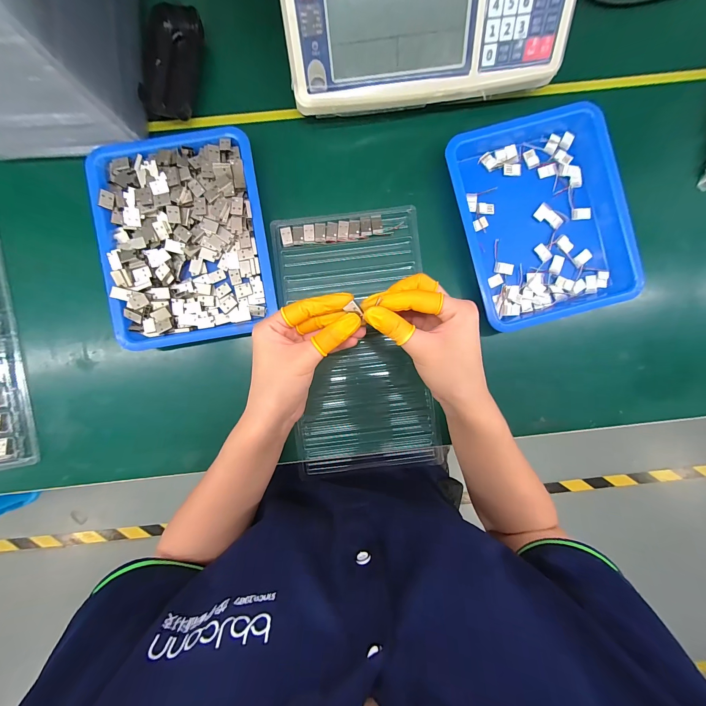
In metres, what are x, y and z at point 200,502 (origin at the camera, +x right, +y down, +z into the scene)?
(-0.143, 0.140, 0.280)

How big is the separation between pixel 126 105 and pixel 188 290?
0.608 feet

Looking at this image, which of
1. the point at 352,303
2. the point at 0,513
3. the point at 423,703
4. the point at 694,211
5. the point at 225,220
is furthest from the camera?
the point at 0,513

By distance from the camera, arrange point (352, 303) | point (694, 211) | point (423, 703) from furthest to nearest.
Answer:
point (694, 211) → point (352, 303) → point (423, 703)

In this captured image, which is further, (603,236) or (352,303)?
(603,236)

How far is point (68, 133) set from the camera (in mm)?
294

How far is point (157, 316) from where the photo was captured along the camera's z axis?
320 mm

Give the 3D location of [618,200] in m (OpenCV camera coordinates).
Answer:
(0.287, -0.165, 0.323)

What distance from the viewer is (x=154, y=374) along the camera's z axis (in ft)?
1.139

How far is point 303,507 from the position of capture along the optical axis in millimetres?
273

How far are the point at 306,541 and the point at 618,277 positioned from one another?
0.417m

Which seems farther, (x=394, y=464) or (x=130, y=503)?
(x=130, y=503)

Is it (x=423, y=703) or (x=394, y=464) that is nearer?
(x=423, y=703)

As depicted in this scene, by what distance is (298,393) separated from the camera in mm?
245

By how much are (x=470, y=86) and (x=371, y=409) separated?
36.3cm

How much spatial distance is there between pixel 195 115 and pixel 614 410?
0.586m

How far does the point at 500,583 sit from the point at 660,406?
30.4 centimetres

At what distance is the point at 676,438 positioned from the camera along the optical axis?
1123 millimetres

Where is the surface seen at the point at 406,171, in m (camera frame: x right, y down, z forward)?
(0.061, -0.209, 0.344)

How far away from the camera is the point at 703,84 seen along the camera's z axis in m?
0.362

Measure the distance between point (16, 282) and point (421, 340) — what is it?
45.8cm

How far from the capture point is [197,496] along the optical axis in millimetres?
284

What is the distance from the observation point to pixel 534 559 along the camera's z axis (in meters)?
0.261
